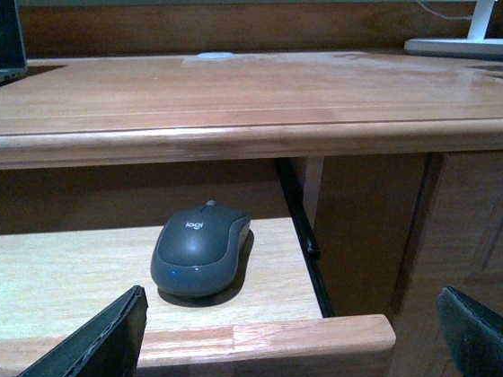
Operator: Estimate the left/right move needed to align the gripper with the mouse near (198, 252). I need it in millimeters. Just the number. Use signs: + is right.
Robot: -44
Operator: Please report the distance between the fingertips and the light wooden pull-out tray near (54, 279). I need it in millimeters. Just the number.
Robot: 199
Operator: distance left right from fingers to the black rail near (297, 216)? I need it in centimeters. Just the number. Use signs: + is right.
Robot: +2.3
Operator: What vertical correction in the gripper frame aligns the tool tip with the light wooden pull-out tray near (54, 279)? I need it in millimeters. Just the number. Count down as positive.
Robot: +83
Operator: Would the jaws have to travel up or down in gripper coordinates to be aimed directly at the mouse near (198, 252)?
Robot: down
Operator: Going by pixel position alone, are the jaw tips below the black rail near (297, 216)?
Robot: yes
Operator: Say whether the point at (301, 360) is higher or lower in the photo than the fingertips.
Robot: lower
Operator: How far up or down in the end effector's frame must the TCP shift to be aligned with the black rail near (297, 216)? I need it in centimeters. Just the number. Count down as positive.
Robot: +7.6
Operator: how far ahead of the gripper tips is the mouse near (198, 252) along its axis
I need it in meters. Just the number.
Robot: 0.096
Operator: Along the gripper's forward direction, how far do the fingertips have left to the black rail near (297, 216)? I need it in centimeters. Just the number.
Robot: 18.2
